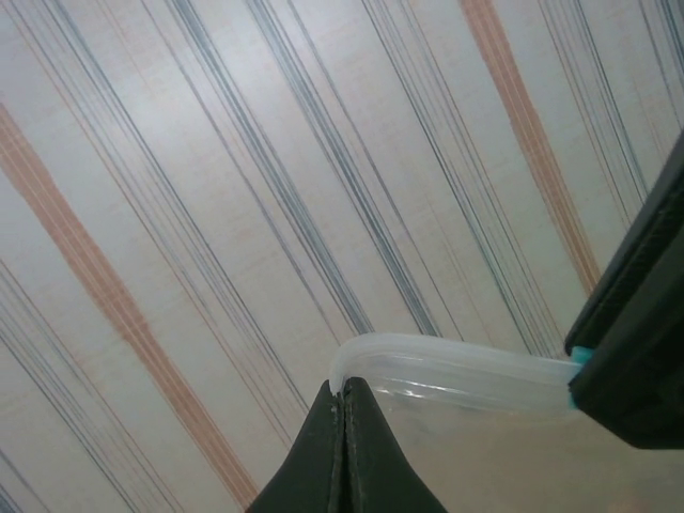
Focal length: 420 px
How far does the spot at [302, 397] sit from the spot at [102, 317]? (in metres) Round it. Tell me briefly.
roughly 0.29 meters

From this vantage point, how far off is the spot at [460, 170]? (in metres) Round it. Tell me briefly.
Roughly 0.59 meters from the viewpoint.

How far does the spot at [421, 274] lie from the point of view of this shot? (in metres) Round it. Tell me briefly.
It's about 0.60 meters away.

Distance of the spot at [594, 162] relative to the spot at [460, 170]? (in metres) Round it. Tell me briefly.
It's about 0.22 meters.

